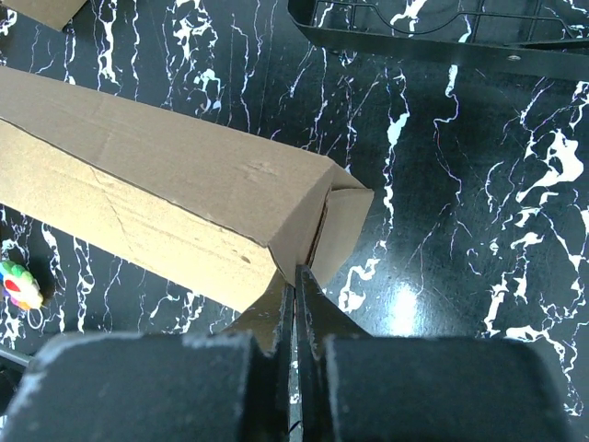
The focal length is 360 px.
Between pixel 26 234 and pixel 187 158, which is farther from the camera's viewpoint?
pixel 26 234

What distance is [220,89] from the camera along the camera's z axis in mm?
352

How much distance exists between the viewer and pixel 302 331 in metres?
0.081

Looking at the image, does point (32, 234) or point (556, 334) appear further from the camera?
point (32, 234)

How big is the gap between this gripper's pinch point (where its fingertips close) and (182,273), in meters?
0.053

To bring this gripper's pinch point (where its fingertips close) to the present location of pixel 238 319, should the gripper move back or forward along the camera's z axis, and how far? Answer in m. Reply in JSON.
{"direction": "back", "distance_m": 0.063}

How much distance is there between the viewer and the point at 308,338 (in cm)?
7.7

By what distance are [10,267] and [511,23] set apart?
58.8 cm

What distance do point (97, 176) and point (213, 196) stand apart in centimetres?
6.5

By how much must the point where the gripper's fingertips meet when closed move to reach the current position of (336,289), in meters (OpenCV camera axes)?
(0.037, 0.041, 0.187)

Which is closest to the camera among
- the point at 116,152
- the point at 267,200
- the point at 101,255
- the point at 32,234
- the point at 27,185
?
the point at 267,200

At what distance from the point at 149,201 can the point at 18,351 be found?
1.696ft

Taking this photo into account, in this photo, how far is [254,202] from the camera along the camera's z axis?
12.8cm

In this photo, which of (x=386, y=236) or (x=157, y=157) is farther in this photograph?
(x=386, y=236)

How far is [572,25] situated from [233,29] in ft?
0.901

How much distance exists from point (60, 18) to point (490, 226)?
1.599ft

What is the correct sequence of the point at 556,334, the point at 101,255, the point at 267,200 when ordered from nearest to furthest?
the point at 267,200
the point at 556,334
the point at 101,255

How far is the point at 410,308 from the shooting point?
1.038ft

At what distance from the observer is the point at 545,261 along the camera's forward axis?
27.8cm

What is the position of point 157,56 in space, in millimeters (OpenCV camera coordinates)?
(-145, -174, 370)

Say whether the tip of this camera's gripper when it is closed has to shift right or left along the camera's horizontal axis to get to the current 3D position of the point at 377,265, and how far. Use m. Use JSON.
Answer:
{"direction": "right", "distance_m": 0.073}

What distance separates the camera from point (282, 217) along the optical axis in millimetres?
122

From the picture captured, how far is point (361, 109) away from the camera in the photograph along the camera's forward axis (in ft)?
1.018

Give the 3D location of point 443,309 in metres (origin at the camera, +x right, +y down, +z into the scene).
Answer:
(0.124, 0.073, 0.307)

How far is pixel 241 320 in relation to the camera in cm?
8.8

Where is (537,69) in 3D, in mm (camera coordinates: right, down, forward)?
(161, -104, 239)

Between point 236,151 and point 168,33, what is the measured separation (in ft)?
0.951
